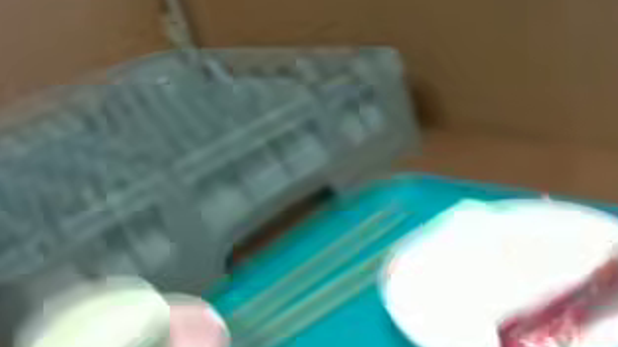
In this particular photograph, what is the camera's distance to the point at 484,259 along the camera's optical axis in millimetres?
465

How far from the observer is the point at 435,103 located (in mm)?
757

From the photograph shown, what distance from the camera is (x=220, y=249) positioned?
0.547m

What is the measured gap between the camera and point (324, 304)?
0.474 meters

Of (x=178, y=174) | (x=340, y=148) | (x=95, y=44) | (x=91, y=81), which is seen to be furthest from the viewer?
(x=95, y=44)

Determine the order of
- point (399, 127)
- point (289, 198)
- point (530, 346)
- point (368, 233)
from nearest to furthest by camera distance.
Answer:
1. point (530, 346)
2. point (368, 233)
3. point (289, 198)
4. point (399, 127)

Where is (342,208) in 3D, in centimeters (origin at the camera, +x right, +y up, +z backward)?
(3.2, -3.2, -59.9)

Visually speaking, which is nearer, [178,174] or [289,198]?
[178,174]

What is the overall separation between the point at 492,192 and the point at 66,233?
0.340 m

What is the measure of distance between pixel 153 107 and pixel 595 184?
0.627m

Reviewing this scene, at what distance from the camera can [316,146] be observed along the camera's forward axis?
622 mm

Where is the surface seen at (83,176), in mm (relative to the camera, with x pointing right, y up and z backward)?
(-265, -4, -780)

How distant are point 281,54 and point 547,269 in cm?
50.9

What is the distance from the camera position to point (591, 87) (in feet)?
2.010

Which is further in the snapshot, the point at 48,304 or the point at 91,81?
the point at 91,81

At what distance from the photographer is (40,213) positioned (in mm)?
708

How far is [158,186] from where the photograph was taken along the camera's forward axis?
19.79 inches

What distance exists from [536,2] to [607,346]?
1.232 ft

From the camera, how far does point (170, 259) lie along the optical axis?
514 mm

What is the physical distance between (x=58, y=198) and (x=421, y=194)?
414mm

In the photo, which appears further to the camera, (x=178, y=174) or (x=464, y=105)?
(x=464, y=105)

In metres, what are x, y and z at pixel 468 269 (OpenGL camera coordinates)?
(0.117, -0.070, -0.460)

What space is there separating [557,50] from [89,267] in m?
0.470
